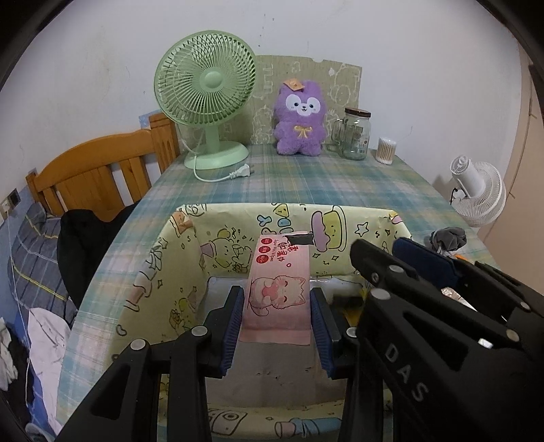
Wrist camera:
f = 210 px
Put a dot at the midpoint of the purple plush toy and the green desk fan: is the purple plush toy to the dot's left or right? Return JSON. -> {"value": "right"}
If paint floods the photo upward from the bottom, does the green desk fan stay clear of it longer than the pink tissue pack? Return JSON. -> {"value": "yes"}
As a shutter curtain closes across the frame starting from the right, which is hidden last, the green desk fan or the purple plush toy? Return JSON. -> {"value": "the green desk fan"}
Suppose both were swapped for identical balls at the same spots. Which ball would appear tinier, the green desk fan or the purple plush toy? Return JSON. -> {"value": "the purple plush toy"}
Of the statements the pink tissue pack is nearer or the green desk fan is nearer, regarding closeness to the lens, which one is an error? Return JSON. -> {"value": "the green desk fan is nearer"}
